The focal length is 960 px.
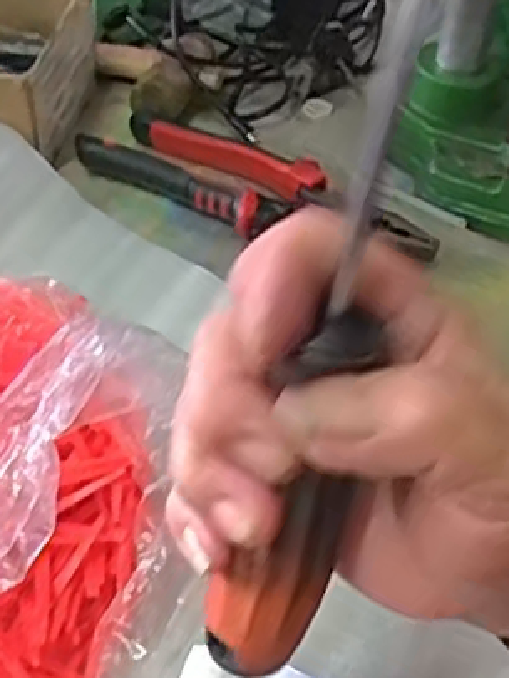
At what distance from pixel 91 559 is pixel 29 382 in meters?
0.092

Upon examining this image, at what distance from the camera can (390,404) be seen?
189 millimetres

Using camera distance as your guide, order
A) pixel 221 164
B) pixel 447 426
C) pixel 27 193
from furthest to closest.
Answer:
pixel 221 164, pixel 27 193, pixel 447 426

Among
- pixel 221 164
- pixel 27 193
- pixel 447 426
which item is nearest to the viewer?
pixel 447 426

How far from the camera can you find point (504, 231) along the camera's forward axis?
60.5 cm

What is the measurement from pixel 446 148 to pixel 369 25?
8.46 inches

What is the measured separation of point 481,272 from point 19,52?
34.7 cm

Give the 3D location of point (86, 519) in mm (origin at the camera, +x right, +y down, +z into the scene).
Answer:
(-71, 77, 400)

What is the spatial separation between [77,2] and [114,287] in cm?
19.8

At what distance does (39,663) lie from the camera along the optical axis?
1.157 ft

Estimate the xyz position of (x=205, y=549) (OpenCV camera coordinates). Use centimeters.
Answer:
(-1.2, 5.0, 22.5)

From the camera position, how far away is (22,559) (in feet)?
1.025

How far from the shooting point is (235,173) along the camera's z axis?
61.1 cm

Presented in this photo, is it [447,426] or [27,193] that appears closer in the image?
[447,426]

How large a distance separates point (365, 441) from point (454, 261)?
394 millimetres

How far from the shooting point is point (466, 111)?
24.75 inches

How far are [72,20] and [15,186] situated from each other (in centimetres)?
13.5

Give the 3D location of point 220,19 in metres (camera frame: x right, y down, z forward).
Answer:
(-0.026, -0.239, 0.744)

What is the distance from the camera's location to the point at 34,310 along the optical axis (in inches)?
16.83

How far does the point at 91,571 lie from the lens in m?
0.387

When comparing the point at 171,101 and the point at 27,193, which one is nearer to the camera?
the point at 27,193

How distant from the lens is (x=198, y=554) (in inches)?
8.91

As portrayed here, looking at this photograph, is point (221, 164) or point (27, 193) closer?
point (27, 193)
